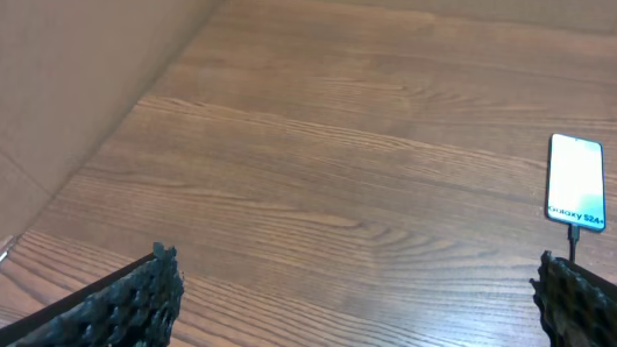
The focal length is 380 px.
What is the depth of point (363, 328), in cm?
43.8
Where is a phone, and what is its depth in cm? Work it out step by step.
Pixel: (576, 207)
Edge pixels: (549, 180), (603, 184)
Apparent size = √((603 - 549)² + (184 - 180)²) = 54 px
Physical size ≈ 7.9 cm
Distance from the camera = focal length × physical size / apparent size = 380 × 7.9 / 54 = 55.6 cm
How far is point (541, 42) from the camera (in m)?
0.771
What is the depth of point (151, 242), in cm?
51.0
